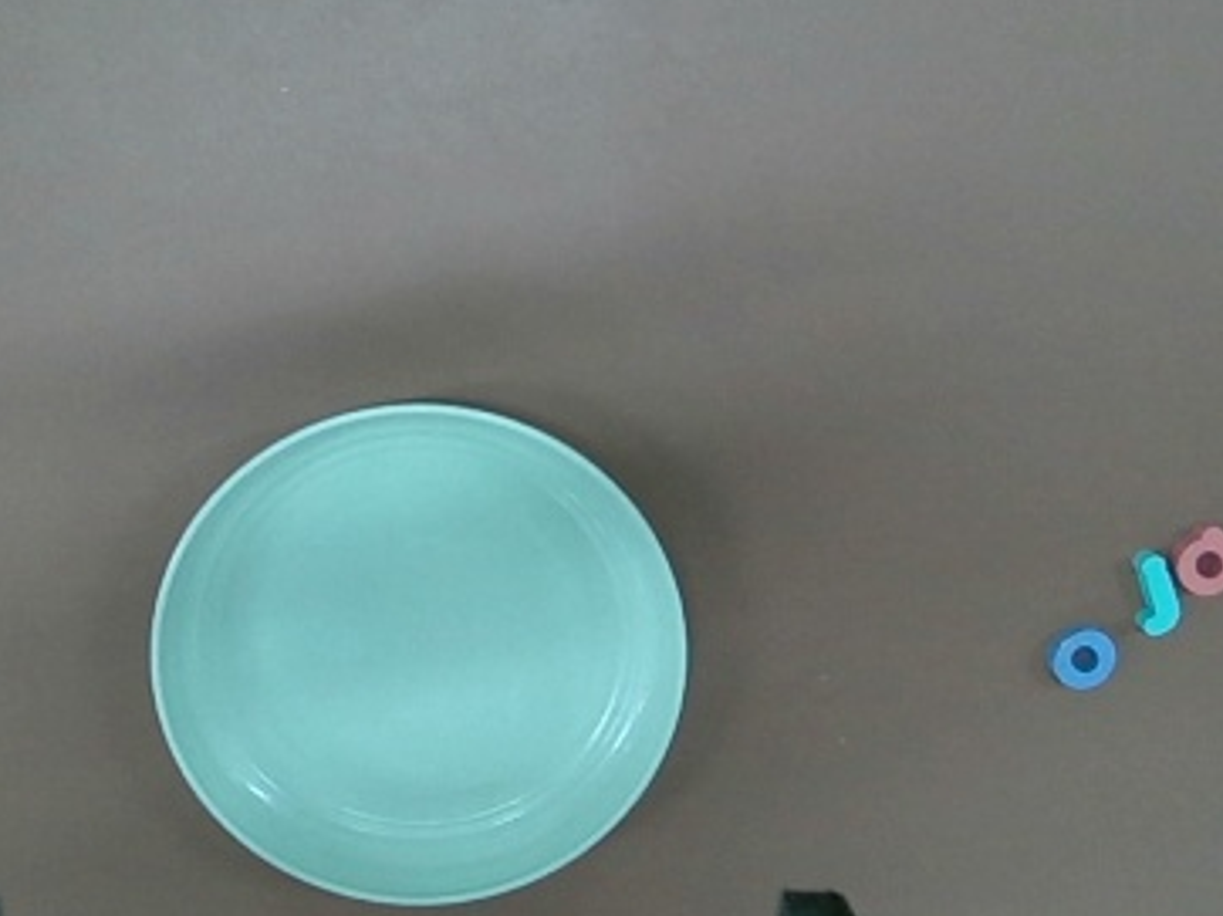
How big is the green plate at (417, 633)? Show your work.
Real span ≈ 19.8 cm
Opposite edges: (153, 655), (684, 655)
Span in the image = 684 − 153 = 531 px
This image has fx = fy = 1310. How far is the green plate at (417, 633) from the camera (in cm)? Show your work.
Distance from the camera = focal length × real span / span in the image = 1310 × 19.8 / 531 = 48.8 cm
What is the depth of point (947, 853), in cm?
53.6
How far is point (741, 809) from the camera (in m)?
0.530
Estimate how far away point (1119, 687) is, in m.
0.521
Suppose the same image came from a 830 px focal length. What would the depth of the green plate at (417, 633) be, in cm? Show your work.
Distance from the camera = focal length × real span / span in the image = 830 × 19.8 / 531 = 30.9 cm
